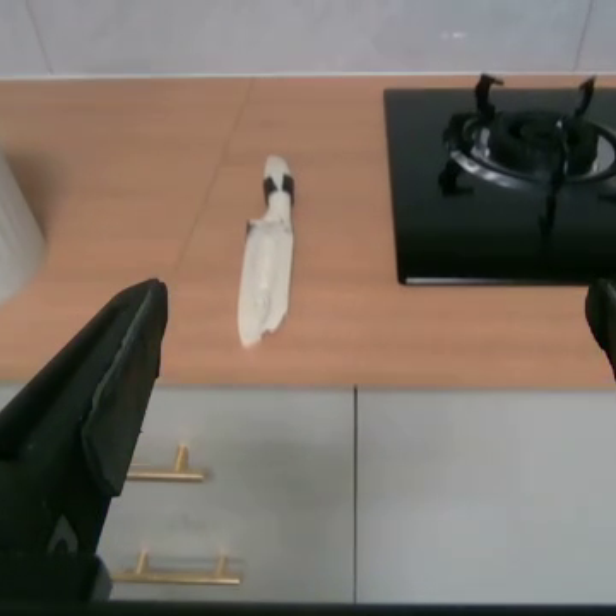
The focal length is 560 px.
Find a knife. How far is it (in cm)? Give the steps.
Location: (264, 271)
Opposite edges: (244, 249), (293, 254)
Apparent size = √((293 - 244)² + (254 - 249)²) = 49 px
Actual size ≈ 4.6 cm
Depth = focal length × actual size / apparent size = 560 × 4.6 / 49 = 52.6 cm
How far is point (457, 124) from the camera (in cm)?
71.5
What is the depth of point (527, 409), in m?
0.479
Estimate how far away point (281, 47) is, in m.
0.857
